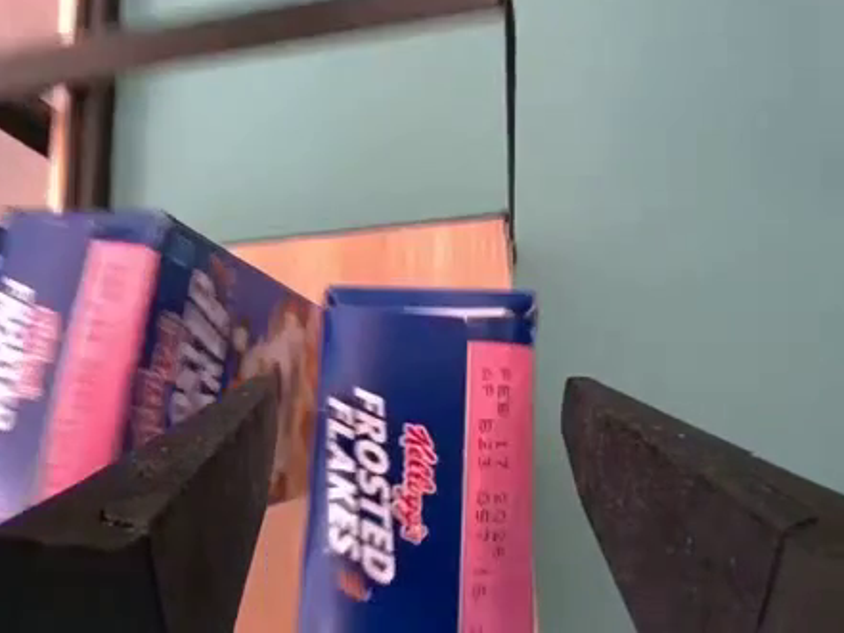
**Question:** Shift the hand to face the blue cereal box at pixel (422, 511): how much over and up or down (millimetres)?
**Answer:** The in-plane displacement between the gripper axis and the blue cereal box at pixel (422, 511) amounts to 1 mm left and 14 mm down.

